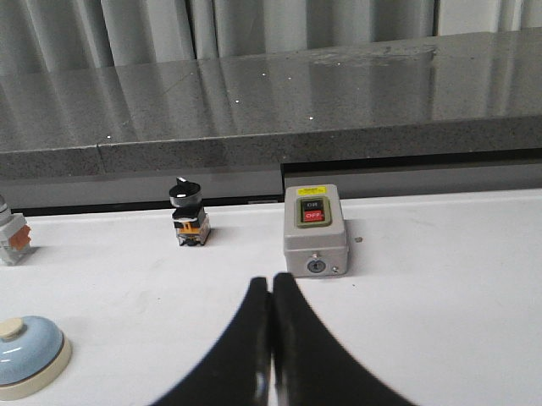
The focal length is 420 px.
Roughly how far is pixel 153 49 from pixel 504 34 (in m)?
0.843

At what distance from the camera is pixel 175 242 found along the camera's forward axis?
0.480 meters

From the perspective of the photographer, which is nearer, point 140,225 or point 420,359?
point 420,359

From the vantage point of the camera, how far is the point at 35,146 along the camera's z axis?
532 mm

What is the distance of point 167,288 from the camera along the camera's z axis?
1.342 ft

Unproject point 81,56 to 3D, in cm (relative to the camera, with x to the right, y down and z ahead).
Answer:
(-50.4, -37.1, 113.8)

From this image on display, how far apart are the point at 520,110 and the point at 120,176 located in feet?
1.583

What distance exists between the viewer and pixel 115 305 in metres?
0.393

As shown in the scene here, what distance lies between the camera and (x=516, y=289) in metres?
0.357

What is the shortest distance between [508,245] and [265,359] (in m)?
0.411

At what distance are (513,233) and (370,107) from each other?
0.731 ft

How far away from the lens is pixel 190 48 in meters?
1.078

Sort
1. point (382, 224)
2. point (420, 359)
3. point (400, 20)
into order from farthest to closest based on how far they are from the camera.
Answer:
point (400, 20), point (382, 224), point (420, 359)

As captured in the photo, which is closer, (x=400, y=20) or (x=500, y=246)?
(x=500, y=246)

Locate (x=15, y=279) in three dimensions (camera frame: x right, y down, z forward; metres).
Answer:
(-0.268, 0.092, 0.447)

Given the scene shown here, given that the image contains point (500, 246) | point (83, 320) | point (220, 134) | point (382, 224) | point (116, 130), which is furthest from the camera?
point (116, 130)

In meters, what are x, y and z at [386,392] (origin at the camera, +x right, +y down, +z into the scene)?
(0.018, 0.030, 0.063)

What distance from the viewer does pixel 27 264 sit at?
47.1 centimetres

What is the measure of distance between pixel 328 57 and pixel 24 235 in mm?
683

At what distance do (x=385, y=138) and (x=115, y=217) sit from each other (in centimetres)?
35.3

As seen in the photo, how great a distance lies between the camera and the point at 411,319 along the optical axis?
1.113 ft

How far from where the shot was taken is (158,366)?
325mm

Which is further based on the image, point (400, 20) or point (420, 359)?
point (400, 20)
